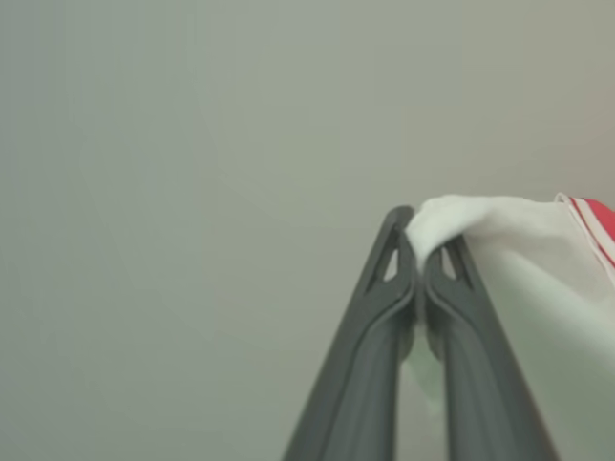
[request] What's the depth to the plain pale backdrop at pixel x=123, y=52?
[reply] 0.333 m
[request] Would pixel x=206, y=351 be farther from the viewpoint than pixel x=290, y=115?
[reply] yes
[request] Tell me how far into the scene pixel x=86, y=151 sits, measured from the camera.
[reply] 0.356 m
[request] Report the depth value at pixel x=211, y=323.
[reply] 0.392 m
[request] What's the camera's distance to pixel x=64, y=364?
[reply] 0.407 m
[request] What depth does the camera see pixel x=157, y=132 at?
[reply] 0.348 m
